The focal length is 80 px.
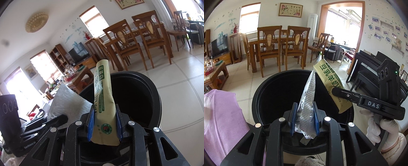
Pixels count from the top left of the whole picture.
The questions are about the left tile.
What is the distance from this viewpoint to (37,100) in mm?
2838

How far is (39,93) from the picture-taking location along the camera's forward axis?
117.31 inches

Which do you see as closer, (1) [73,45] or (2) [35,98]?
(2) [35,98]

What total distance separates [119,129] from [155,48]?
2.706 m

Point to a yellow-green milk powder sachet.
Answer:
(103,91)

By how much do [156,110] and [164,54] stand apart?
2.078 meters

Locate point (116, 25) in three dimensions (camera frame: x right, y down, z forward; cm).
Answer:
(22.3, -89.2, 106.1)

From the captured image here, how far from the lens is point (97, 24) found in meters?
2.810

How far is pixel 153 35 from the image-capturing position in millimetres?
1041

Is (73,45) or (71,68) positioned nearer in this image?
(71,68)

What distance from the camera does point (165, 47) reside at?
1.457m

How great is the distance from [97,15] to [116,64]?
2426 mm

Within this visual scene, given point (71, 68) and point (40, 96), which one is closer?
point (71, 68)

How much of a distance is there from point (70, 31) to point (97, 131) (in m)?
4.211

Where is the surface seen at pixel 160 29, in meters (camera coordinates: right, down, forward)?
(0.950, -0.898, 0.896)

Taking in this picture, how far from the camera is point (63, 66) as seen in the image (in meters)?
4.194

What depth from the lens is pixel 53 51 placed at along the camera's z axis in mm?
3667

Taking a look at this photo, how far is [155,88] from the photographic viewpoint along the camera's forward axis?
146 millimetres
